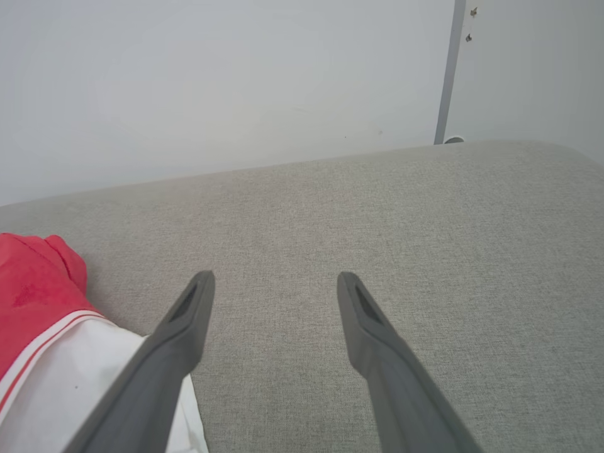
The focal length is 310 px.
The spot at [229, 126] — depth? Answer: 58.7 centimetres.
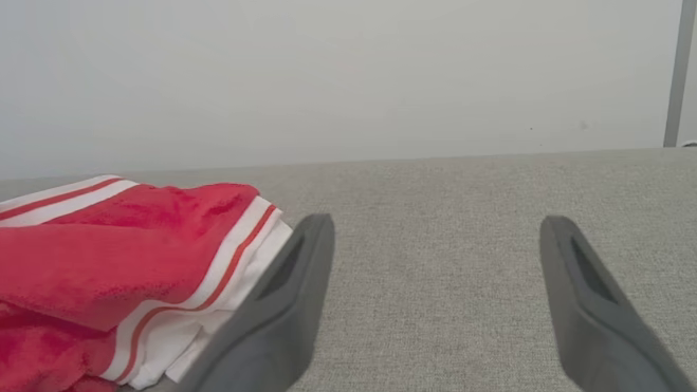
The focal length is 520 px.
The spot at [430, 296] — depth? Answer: 30.9 centimetres.
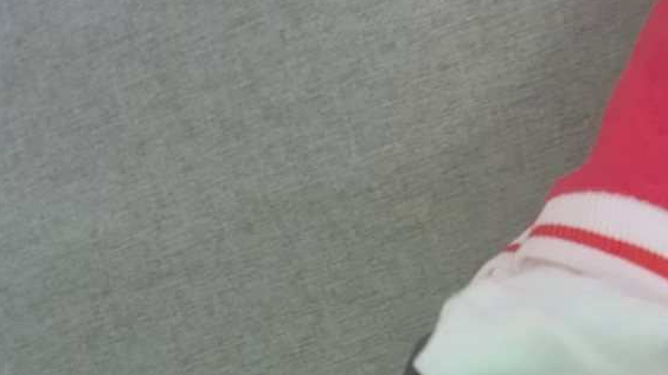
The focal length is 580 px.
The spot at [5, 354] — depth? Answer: 21.4 centimetres.
